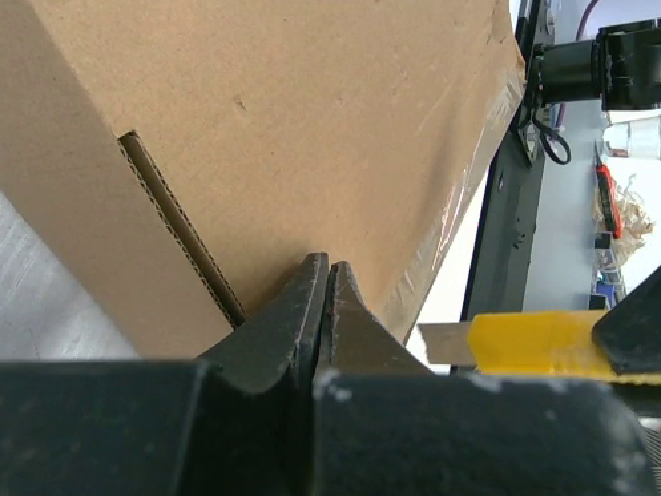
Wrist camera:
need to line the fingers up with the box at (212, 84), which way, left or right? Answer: Left.
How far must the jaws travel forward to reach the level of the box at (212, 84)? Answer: 2.4 cm.
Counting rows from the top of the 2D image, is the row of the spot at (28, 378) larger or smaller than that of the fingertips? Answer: Larger.
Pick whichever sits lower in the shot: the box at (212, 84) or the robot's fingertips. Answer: The robot's fingertips.
